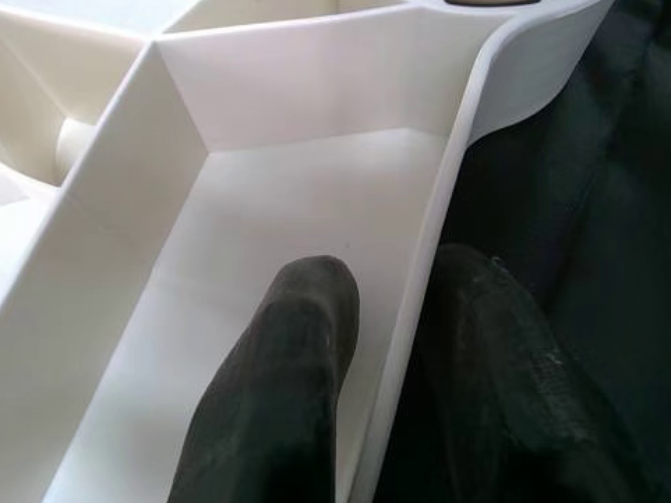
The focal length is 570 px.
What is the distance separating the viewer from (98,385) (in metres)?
0.120

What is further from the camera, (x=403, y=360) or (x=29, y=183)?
(x=29, y=183)

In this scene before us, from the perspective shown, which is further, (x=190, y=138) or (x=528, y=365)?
(x=190, y=138)

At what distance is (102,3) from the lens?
0.568 feet

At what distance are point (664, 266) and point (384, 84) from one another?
6.9 centimetres

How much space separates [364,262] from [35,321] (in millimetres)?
65

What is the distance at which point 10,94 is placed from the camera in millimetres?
137

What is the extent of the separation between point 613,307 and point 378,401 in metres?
0.067

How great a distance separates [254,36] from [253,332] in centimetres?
6.6

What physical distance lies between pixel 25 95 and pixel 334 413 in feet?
0.403

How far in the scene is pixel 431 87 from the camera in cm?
11.7

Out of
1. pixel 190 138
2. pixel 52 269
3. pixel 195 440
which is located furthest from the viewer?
pixel 190 138

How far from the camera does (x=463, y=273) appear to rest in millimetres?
80

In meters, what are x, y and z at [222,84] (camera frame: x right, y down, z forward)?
(-0.025, -0.037, 0.124)

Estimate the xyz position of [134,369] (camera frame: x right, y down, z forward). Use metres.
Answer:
(-0.043, 0.025, 0.121)

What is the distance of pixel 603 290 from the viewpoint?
11.6 centimetres

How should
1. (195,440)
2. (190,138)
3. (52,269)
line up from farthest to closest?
1. (190,138)
2. (52,269)
3. (195,440)

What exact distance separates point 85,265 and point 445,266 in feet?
0.237

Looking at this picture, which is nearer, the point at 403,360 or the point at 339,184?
the point at 403,360

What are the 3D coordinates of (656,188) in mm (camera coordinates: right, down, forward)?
(70, -14, 122)

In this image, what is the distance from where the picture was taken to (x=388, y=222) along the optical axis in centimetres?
12.6

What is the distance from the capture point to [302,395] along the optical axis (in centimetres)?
6.1

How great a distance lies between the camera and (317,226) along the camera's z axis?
0.421 feet
